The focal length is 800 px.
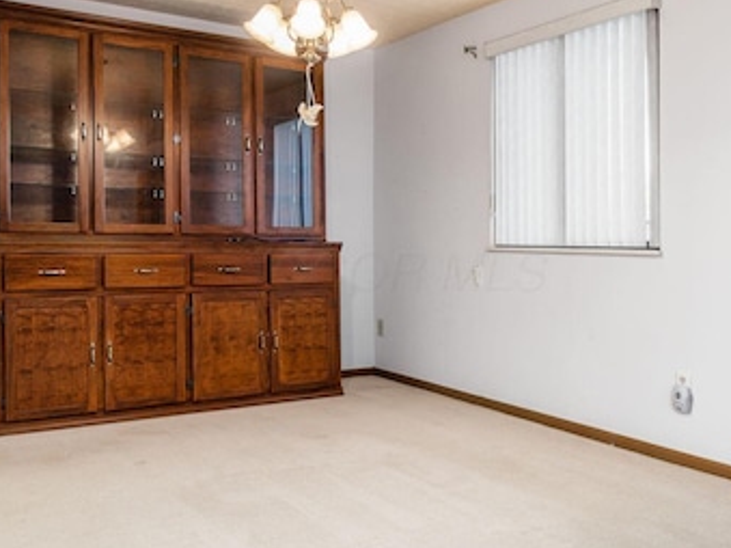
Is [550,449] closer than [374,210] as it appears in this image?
Yes

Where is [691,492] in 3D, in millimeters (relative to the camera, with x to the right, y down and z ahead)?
(1297, 871, 3135)

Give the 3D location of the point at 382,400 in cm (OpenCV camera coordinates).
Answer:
(11, 79, 504)

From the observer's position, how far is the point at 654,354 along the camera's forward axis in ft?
12.1

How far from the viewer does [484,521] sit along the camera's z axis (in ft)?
9.30

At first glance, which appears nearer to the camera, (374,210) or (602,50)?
(602,50)

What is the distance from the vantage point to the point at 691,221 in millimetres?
3502

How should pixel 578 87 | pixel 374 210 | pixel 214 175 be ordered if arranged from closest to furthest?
1. pixel 578 87
2. pixel 214 175
3. pixel 374 210

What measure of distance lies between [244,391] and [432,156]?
1.94m

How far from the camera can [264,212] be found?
5.00 meters

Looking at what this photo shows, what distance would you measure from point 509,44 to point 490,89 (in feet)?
1.05

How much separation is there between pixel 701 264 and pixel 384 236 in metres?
2.77

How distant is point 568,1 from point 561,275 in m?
1.44

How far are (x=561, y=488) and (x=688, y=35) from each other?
205cm

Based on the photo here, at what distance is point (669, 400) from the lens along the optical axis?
11.8ft

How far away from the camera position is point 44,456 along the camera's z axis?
12.3 ft

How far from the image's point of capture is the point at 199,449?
3844 millimetres

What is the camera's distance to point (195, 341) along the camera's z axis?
4.64 metres

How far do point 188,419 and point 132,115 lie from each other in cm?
175

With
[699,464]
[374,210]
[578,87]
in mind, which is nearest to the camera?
[699,464]

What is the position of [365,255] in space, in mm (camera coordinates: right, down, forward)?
(6, -137, 5993)

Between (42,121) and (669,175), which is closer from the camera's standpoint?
(669,175)

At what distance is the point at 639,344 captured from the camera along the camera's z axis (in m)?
3.77
